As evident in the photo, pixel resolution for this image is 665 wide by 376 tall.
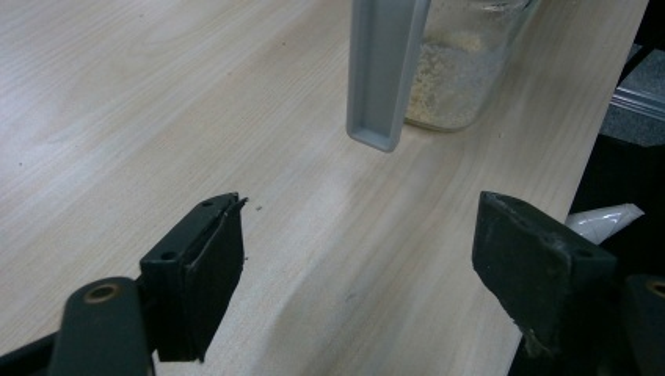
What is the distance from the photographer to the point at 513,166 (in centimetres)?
16.3

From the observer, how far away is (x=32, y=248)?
14.8 cm

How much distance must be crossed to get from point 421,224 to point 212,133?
0.116 meters

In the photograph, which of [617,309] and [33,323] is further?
[33,323]

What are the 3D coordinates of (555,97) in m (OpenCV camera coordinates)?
(0.123, -0.050, 0.186)

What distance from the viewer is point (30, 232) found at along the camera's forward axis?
152 millimetres

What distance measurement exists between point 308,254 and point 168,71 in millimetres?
149

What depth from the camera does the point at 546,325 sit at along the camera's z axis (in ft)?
0.232

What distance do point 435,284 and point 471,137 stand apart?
0.080 m

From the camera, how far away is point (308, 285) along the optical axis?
5.37 inches

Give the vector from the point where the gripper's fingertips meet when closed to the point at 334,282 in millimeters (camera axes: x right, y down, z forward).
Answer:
(-9, 30, 23)

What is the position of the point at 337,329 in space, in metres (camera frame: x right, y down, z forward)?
(0.002, 0.053, 0.127)

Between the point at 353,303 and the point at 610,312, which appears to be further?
the point at 353,303

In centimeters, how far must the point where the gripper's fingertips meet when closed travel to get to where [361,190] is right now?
4.6

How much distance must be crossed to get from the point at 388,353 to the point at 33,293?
5.65 inches

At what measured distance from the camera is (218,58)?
21.2 centimetres

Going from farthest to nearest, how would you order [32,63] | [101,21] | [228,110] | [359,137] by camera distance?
[101,21] > [32,63] > [228,110] > [359,137]

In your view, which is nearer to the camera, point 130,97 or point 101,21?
point 130,97

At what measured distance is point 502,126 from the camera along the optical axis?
0.176m

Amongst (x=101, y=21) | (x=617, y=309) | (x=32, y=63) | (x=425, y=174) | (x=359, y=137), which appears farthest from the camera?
(x=101, y=21)

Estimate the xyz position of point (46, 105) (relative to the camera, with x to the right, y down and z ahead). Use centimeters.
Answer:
(-16.5, -4.8, 19.4)

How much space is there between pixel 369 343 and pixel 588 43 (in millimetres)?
224

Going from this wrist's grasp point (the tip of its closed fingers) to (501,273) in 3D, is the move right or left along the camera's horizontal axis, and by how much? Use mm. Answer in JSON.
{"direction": "right", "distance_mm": 34}

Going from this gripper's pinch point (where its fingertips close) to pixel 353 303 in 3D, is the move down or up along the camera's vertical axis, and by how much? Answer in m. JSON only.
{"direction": "down", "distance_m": 0.037}

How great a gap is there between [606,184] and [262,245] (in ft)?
1.047

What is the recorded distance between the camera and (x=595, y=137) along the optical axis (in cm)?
17.0

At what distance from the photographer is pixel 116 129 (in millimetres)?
183
